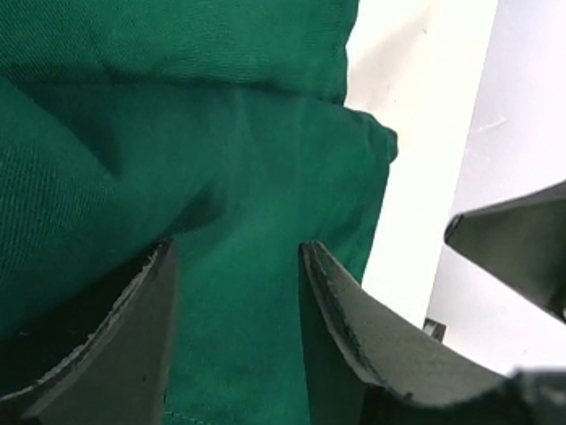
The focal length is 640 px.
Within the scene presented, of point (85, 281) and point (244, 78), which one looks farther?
point (244, 78)

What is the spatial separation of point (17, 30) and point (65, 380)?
8.5cm

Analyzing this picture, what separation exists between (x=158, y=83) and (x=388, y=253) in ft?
1.069

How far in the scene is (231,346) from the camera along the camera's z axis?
18.9 cm

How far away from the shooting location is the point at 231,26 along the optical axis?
0.194 m

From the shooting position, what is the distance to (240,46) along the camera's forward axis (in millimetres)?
202

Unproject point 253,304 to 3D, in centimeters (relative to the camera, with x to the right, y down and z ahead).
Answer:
(-0.9, 2.8, 19.9)

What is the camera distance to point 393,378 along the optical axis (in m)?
0.073

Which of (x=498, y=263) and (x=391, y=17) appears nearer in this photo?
(x=498, y=263)

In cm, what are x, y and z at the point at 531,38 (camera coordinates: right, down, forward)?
(23.1, -16.2, 59.1)

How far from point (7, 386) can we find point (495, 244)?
8.92 inches

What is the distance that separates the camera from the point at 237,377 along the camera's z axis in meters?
0.189

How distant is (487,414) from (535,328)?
78.0 cm

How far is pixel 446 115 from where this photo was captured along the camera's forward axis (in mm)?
487

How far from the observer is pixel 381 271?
0.471 metres

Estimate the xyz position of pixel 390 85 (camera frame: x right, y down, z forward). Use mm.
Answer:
(58, -70, 348)

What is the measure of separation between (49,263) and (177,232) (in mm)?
48

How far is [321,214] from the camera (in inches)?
9.21

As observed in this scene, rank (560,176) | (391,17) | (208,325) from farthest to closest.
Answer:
(560,176)
(391,17)
(208,325)

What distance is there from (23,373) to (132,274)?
4.5 centimetres

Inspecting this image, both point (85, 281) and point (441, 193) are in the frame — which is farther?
point (441, 193)

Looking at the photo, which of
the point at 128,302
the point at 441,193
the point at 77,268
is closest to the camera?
the point at 128,302

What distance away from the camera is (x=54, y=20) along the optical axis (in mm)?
135
